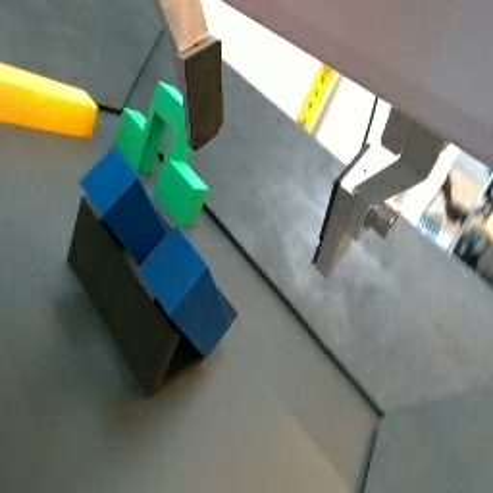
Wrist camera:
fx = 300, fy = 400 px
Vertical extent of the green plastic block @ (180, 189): 4 cm
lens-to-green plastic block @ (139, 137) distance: 42 cm
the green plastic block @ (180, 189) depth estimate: 39 cm
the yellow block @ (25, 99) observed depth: 34 cm
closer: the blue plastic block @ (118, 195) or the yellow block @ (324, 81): the blue plastic block
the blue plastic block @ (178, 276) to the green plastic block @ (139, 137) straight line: 30 cm
